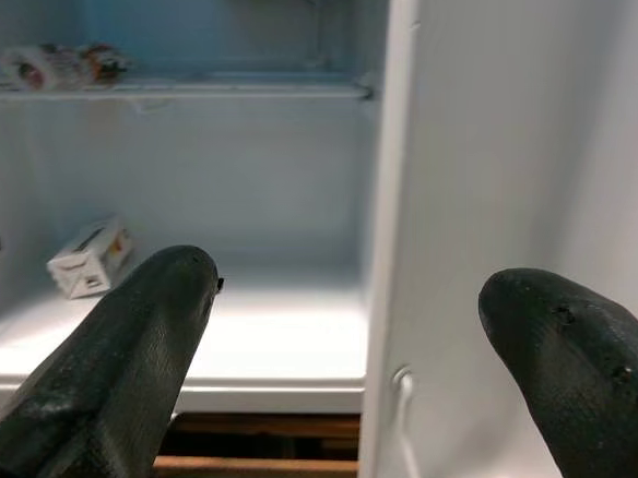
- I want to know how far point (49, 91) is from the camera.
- Roughly 350 millimeters from the viewpoint.
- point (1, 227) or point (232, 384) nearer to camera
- Point (232, 384) is closer.
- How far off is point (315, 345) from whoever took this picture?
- Maybe 345 millimeters.
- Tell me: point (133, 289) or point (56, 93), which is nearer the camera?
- Point (133, 289), I think.
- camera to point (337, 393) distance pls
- 306 millimeters or so.
